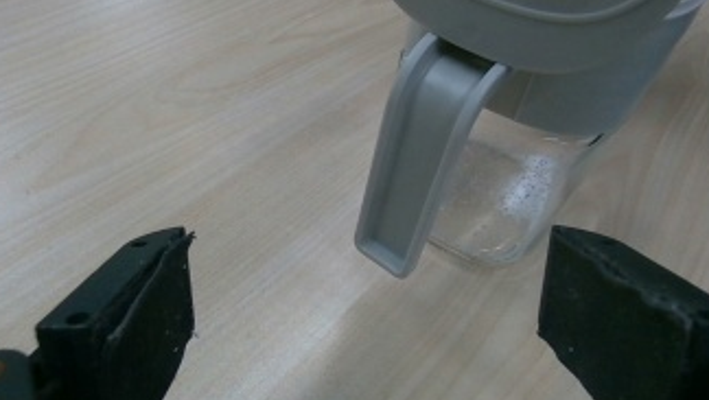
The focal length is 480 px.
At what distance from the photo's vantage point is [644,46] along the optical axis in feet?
0.414

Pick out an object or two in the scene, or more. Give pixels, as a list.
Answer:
- glass (513, 191)

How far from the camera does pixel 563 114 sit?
134 mm

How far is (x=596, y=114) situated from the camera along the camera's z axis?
13.5cm

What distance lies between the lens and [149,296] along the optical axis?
7.6cm

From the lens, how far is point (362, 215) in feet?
0.505

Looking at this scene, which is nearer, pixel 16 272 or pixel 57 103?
pixel 16 272

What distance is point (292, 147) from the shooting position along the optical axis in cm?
22.9

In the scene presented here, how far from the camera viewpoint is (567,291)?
0.090 metres

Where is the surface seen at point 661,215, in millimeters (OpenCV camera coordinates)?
(142, 7, 226)

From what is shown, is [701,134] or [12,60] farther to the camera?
[701,134]

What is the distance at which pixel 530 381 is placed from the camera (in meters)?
0.160

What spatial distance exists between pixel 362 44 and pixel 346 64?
2.7 centimetres

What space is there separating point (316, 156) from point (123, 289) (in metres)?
0.160

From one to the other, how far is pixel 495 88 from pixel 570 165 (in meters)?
0.056

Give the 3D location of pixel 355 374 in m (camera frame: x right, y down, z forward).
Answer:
(0.000, 0.058, 0.155)

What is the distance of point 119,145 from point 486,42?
174 mm

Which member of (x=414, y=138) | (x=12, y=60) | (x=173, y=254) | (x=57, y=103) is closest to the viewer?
(x=173, y=254)
